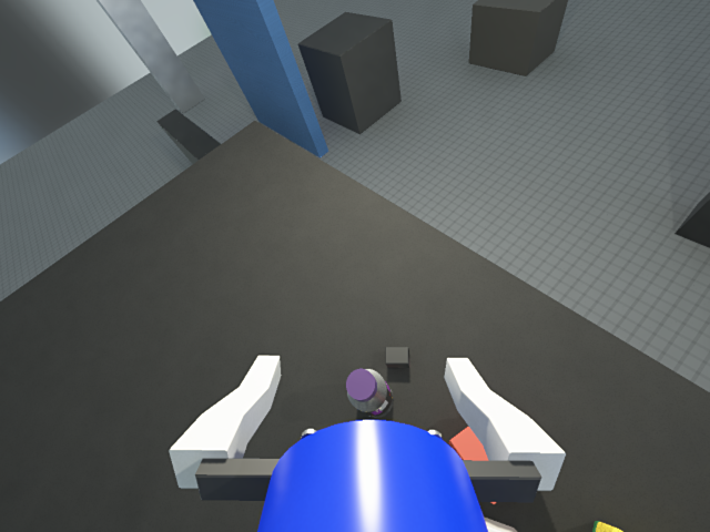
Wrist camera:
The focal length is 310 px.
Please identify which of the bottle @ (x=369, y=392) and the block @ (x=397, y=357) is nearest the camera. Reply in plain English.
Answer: That's the bottle.
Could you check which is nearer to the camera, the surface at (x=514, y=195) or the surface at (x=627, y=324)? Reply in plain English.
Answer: The surface at (x=627, y=324), it seems.
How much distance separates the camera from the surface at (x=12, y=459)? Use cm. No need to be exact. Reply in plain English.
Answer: It's roughly 46 centimetres from the lens.
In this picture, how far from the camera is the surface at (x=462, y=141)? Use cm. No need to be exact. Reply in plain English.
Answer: 169 centimetres, roughly.
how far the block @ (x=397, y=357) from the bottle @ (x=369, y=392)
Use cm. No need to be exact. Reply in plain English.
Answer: Somewhere around 9 centimetres.
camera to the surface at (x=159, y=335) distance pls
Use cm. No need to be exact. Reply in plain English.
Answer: I'd say 52 centimetres.
